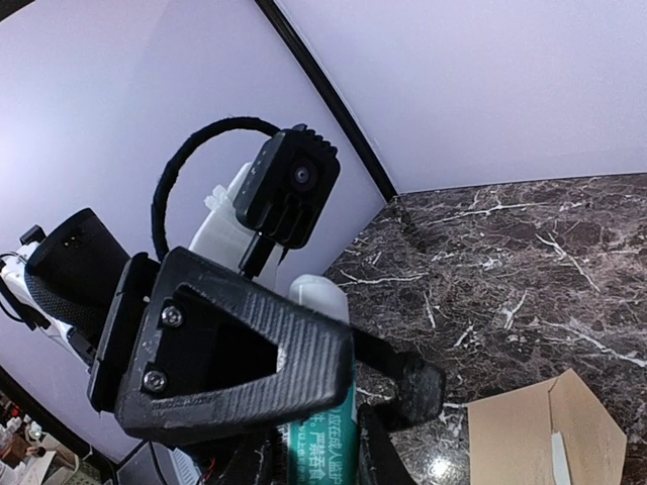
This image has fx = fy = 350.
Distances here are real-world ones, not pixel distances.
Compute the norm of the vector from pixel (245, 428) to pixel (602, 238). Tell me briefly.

Best guess: 21.0 inches.

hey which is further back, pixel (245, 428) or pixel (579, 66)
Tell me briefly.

Pixel (579, 66) is deeper.

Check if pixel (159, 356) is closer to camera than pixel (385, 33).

yes

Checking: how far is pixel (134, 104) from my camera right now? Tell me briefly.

The camera is 24.3 inches from pixel (134, 104).

